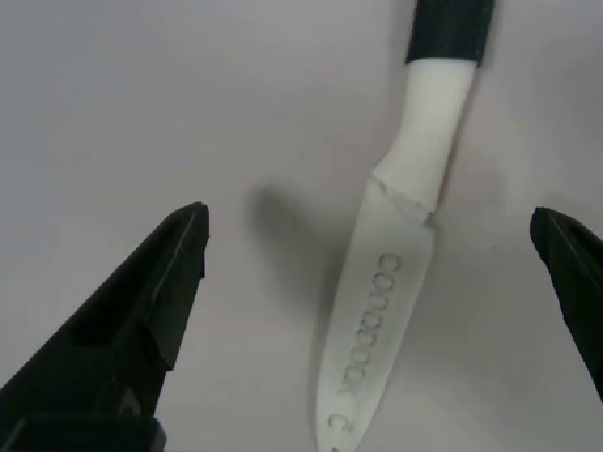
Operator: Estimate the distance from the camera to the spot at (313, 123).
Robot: Depth: 14.1 cm.
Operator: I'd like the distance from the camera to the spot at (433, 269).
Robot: Depth: 14.3 cm.
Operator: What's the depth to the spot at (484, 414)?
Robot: Its depth is about 14.9 cm.
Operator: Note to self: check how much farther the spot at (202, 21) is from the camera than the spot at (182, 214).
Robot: by 2.8 cm
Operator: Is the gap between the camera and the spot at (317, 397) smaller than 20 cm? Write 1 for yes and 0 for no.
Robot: 1
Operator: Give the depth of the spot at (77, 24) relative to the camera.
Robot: Approximately 14.6 cm.
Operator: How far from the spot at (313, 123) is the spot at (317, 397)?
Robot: Somewhere around 9.6 cm.
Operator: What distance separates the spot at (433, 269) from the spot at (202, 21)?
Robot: Approximately 11.2 cm.
